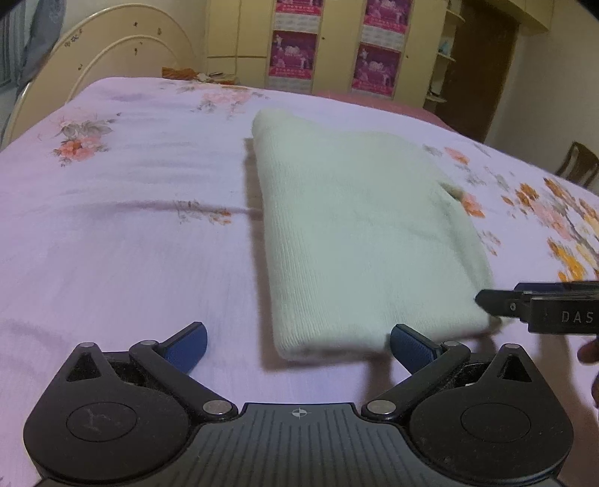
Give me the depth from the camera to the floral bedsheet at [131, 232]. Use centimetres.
18.2 cm
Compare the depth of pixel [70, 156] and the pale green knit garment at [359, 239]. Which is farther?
Pixel [70, 156]
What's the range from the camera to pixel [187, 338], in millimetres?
113 mm
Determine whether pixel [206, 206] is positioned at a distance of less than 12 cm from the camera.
No
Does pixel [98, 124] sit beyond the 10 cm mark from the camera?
Yes
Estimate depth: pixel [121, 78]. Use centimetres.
41.0 cm
